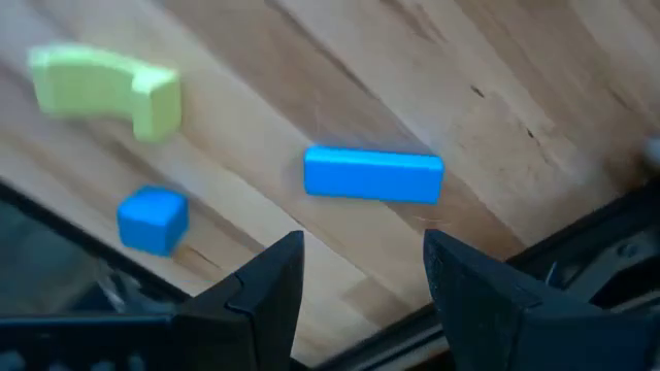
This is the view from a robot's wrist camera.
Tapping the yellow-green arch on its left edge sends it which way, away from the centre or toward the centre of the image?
Toward the centre.
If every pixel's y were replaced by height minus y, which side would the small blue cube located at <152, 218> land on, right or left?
Left.
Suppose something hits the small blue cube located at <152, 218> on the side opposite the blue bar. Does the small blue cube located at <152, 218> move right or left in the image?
Right.
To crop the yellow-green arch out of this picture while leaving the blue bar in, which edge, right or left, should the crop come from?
Left.
